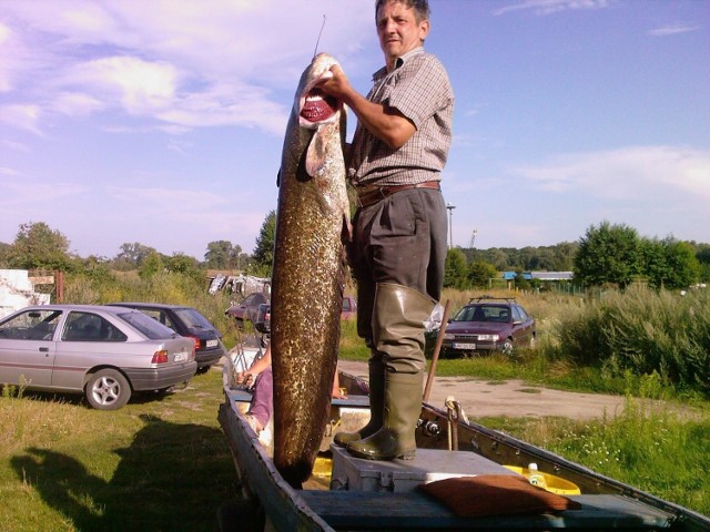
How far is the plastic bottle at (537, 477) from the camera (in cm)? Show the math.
Endpoints: (530, 462), (545, 489)
Actual size ≈ 16.2 cm
Size in pixels = √((545 − 530)² + (489 − 462)²) = 31 px
Focal length ≈ 720 px
Depth = focal length × actual size / size in pixels = 720 × 16.2 / 31 = 376.3 cm
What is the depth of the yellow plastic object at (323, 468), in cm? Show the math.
Endpoints: (322, 456), (322, 478)
Actual size ≈ 17.1 cm
Size in pixels = 478 − 456 = 22 px
Depth = focal length × actual size / size in pixels = 720 × 17.1 / 22 = 559.6 cm
